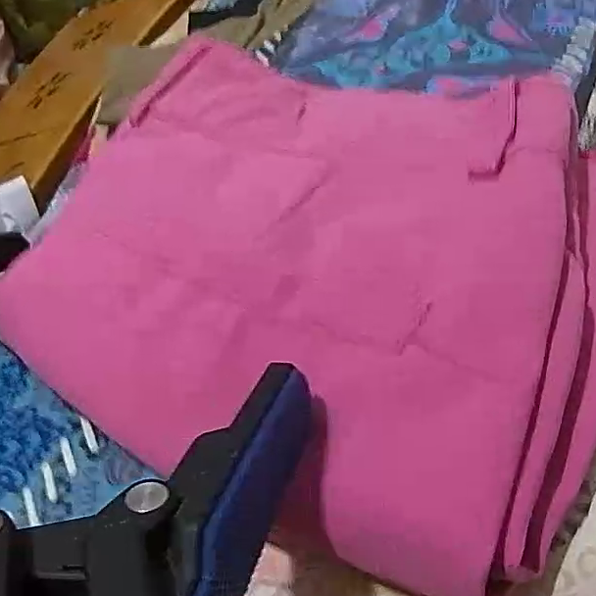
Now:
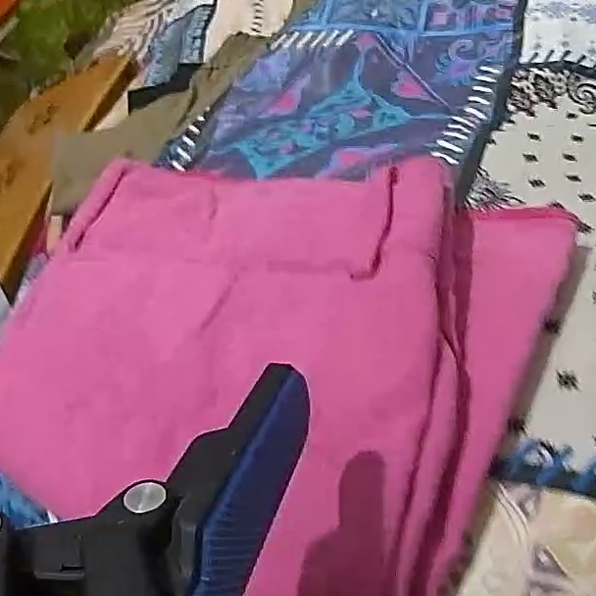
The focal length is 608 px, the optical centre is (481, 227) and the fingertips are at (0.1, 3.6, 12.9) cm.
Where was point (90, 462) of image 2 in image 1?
[137, 360]
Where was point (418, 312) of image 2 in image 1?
[549, 236]
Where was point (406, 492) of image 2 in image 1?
[525, 428]
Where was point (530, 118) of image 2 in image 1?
out of view
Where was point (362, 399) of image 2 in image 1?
[472, 319]
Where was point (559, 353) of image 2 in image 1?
out of view
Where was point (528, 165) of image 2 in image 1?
out of view
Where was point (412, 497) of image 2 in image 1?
[532, 434]
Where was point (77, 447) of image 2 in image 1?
[123, 343]
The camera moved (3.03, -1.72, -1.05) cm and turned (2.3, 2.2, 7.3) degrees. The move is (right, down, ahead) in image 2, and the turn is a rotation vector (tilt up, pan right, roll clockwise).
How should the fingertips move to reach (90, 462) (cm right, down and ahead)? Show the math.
Same point in image 1: (137, 360)
Lens distortion: too large to triangulate
Depth ≈ 15.4 cm
Right of the camera ≈ -12.5 cm
Down from the camera ≈ 7.5 cm
Offset = (right, down, depth) − fingertips = (-12.5, 7.5, 15.4) − (0.1, 3.6, 12.9) = (-12.6, 3.9, 2.5) cm
Would the fingertips close on that exact spot? no
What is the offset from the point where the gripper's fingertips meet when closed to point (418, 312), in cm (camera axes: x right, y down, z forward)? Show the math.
Same point in image 1: (549, 236)
Lens distortion: small
Corrected for the turn = (549, 236) rotated by (-2.3, -2.2, -7.3) degrees = (528, 253)
Disparity in x = 528 − 418 = 110 px
Pixels from centre = 528 − 481 = 47 px
Depth = (focal length × move right − pixels from centre × move ahead) ÷ disparity = (608 × 3.03 − 47 × (-1.05)) ÷ 110 = (1842.24 − (-49.35)) ÷ 110 = 1891.59 ÷ 110 = 17.2 cm
Right of the camera = (x − centre x) × depth ÷ focal length = (418 − 481) × 17.2 ÷ 608 = -1.8 cm
Down from the camera = (y − centre y) × depth ÷ focal length = (312 − 227) × 17.2 ÷ 608 = 2.4 cm
Offset = (right, down, depth) − fingertips = (-1.8, 2.4, 17.2) − (0.1, 3.6, 12.9) = (-1.9, -1.2, 4.3) cm
Would the fingertips close on that exact spot? no
